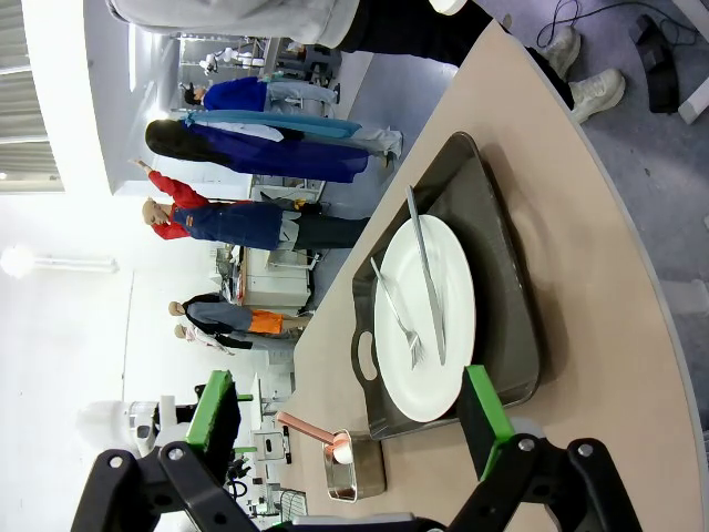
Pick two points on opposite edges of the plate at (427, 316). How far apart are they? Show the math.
Actual size ≈ 25.1 cm
Edge pixels: (424, 215), (424, 422)
Size in the image = 422 - 215 = 207 px
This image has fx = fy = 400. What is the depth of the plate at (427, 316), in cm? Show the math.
Distance from the camera = focal length * actual size / size in the image = 400 * 25.1 / 207 = 48.5 cm
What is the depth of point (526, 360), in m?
0.336
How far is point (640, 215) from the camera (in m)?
0.972
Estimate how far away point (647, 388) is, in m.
0.218
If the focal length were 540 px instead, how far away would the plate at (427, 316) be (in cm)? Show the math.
Distance from the camera = focal length * actual size / size in the image = 540 * 25.1 / 207 = 65.5 cm
